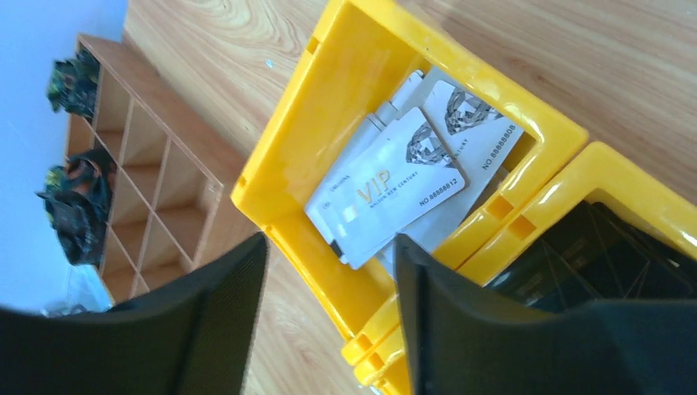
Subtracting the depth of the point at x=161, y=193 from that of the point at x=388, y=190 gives -12.8 centimetres.
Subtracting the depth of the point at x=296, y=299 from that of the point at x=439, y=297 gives -22.1 centimetres.
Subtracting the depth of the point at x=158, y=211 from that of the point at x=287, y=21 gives -6.5 centimetres.
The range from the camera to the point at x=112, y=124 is 43.2 centimetres.
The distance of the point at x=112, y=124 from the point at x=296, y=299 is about 32.8 centimetres.
